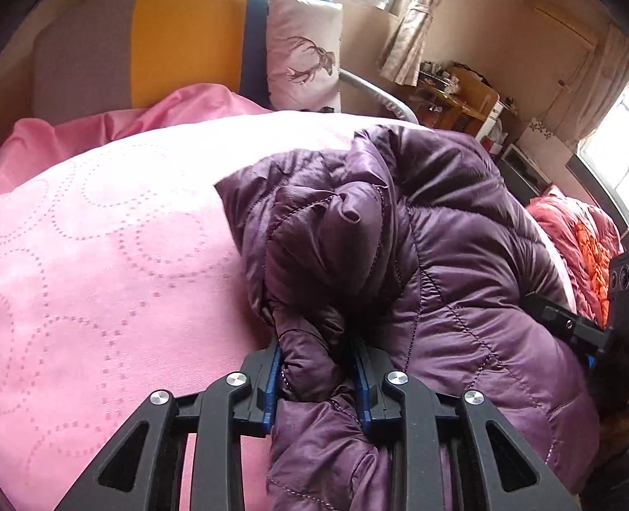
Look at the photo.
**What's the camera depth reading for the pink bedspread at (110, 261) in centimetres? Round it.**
roughly 15 cm

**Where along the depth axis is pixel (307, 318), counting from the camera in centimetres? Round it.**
roughly 10 cm

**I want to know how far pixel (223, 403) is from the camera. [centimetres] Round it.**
roughly 6 cm

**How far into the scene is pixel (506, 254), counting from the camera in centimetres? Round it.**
roughly 12 cm

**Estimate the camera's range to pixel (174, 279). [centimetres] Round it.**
roughly 15 cm

